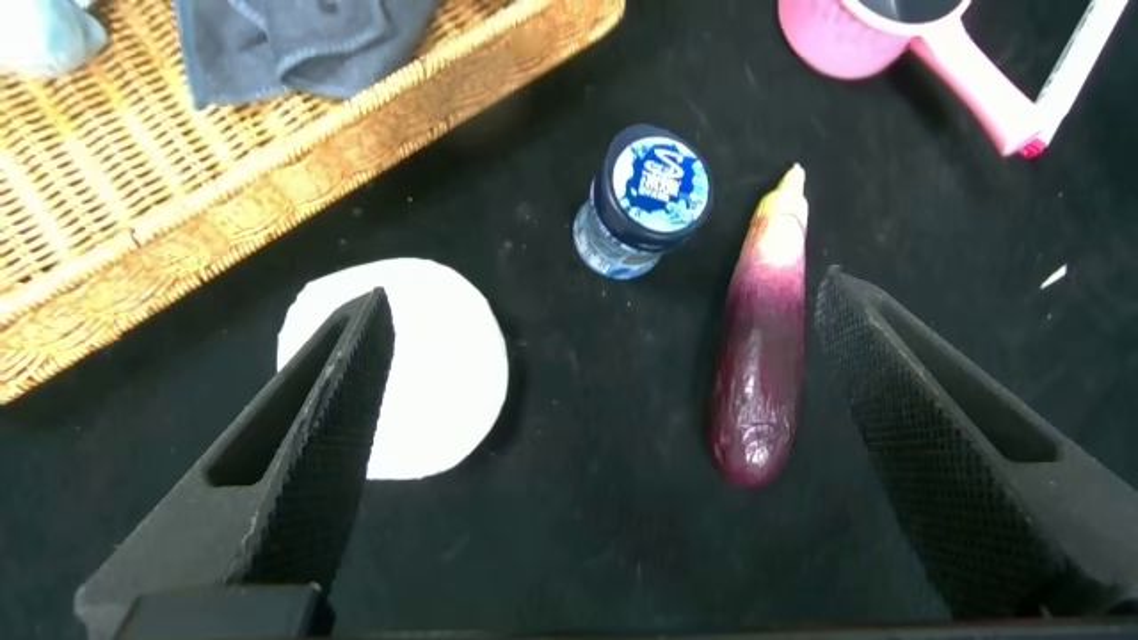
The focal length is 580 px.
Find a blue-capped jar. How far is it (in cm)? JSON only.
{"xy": [642, 214], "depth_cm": 22.7}
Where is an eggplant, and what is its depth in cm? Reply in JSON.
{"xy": [765, 317], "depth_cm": 27.0}
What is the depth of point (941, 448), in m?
0.08
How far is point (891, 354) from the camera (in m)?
0.09
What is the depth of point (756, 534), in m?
0.29
